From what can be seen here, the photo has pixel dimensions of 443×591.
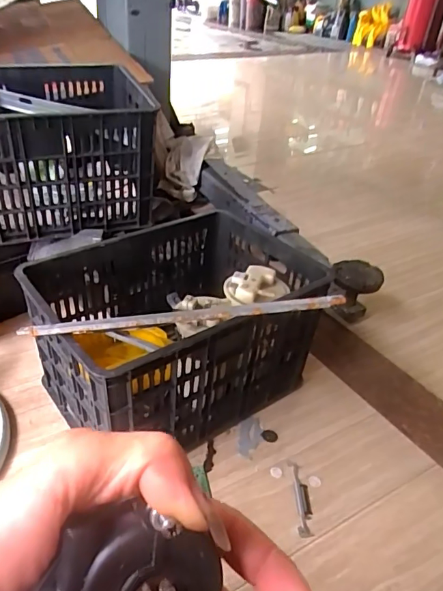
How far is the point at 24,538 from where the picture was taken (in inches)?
5.49

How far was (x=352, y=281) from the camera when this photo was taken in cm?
113.1

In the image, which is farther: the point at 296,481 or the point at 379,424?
the point at 379,424

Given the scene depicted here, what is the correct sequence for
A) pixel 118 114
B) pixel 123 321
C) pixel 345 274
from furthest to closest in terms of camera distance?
pixel 345 274, pixel 118 114, pixel 123 321

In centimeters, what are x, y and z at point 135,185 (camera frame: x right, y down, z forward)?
(-19.7, -24.8, 103.9)

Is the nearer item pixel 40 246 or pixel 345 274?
pixel 40 246

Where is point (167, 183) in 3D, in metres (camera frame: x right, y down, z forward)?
(-0.210, -0.427, 1.760)

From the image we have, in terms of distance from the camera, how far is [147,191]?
3.436 feet

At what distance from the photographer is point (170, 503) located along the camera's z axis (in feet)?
0.48

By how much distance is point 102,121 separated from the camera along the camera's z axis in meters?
0.89

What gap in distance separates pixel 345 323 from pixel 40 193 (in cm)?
80.8

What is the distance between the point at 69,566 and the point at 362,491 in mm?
755

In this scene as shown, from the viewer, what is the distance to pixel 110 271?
93.1cm

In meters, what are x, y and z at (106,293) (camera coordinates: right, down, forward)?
(-0.244, -0.004, 0.944)

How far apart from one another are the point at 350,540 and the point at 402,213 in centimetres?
141.4

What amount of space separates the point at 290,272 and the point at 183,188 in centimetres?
94.1

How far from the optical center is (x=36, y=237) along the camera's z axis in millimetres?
1001

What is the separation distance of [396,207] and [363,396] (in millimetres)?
1120

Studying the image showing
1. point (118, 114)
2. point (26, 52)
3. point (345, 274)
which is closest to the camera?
point (118, 114)

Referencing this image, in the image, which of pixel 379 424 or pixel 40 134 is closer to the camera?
pixel 40 134

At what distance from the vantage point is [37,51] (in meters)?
1.61

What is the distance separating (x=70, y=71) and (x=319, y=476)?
1057mm

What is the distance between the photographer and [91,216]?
1062 millimetres
